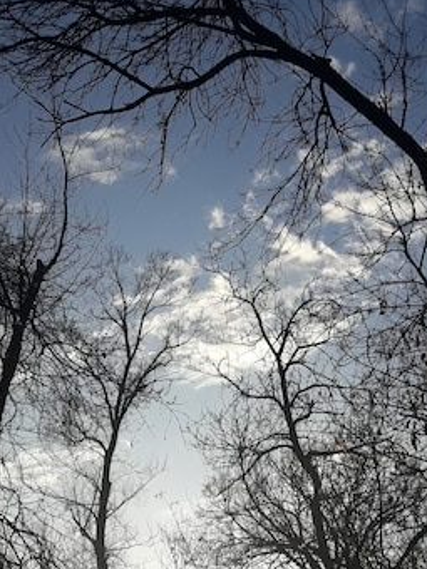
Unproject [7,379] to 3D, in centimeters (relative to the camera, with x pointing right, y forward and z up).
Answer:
(-175, 602, -81)

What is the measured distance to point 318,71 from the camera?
4513 mm

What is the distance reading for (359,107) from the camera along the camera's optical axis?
4477 mm

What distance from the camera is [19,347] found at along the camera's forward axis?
5.18m

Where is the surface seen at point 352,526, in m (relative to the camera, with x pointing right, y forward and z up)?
(2.41, 12.33, -4.20)

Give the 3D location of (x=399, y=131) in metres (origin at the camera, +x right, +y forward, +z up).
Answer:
(1.13, 4.47, 0.93)

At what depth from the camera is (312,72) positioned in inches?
179

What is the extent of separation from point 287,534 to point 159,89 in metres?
14.3

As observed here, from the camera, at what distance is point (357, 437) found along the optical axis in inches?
196

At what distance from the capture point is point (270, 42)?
4489mm

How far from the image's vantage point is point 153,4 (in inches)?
169

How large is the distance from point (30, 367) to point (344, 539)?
8.81 metres

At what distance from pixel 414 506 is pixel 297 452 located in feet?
32.3

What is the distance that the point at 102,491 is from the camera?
61.9 feet

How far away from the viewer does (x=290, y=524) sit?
16942mm
